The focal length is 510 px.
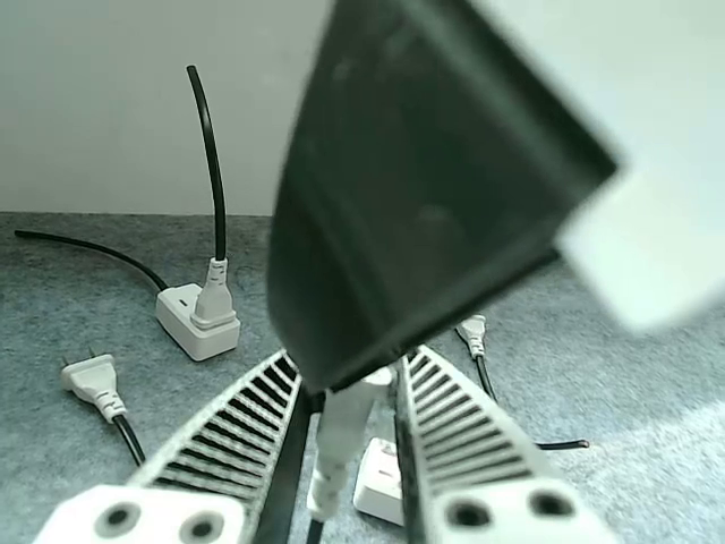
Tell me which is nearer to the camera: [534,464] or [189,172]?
[534,464]

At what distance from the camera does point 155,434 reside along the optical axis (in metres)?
0.247

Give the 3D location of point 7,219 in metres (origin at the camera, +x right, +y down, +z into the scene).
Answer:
(-0.251, -0.037, 0.363)

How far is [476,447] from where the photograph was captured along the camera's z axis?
0.087 m

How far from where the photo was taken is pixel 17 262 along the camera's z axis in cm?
32.8

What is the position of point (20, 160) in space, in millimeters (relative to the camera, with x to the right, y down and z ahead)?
(-238, -78, 358)

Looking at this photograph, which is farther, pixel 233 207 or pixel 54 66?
pixel 233 207

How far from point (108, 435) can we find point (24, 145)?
0.753 ft

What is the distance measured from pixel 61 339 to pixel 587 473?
11.95 inches

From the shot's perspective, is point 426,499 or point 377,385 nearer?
point 426,499

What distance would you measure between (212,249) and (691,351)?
0.413 meters

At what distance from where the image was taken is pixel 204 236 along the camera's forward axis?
16.10 inches

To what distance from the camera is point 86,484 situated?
0.218 m

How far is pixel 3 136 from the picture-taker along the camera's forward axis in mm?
345

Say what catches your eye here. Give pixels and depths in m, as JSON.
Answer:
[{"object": "white outlet socket", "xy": [380, 486], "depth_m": 0.228}, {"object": "white two-prong plug", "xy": [338, 445], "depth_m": 0.119}]

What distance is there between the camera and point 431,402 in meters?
0.099

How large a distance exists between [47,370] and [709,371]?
0.478m

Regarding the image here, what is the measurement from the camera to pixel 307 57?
1.316 feet
